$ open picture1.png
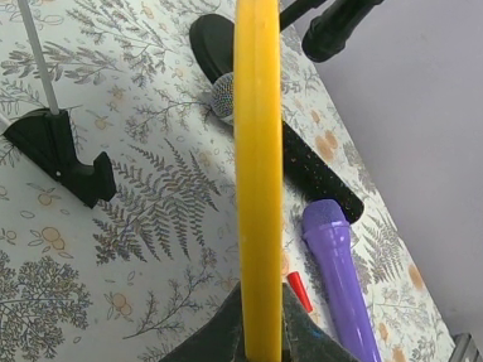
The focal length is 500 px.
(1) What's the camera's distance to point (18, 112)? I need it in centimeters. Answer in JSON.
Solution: {"result_cm": 33.8}
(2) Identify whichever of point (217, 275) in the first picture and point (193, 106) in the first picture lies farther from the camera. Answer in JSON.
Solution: {"result": "point (193, 106) in the first picture"}
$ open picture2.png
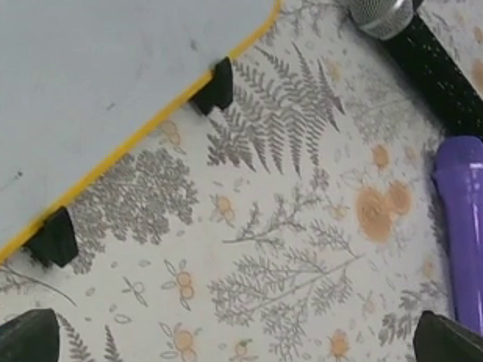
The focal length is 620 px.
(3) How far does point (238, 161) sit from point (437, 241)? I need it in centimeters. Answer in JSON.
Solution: {"result_cm": 22.7}
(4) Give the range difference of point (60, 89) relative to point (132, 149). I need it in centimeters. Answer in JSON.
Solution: {"result_cm": -8.0}
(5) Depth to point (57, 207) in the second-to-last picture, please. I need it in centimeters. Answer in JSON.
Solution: {"result_cm": 32.4}
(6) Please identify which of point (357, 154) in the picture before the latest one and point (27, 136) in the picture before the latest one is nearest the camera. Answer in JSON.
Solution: {"result": "point (27, 136) in the picture before the latest one"}
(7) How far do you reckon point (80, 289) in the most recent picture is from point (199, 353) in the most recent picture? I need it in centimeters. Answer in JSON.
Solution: {"result_cm": 8.2}
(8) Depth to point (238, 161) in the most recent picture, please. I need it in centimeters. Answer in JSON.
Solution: {"result_cm": 41.9}
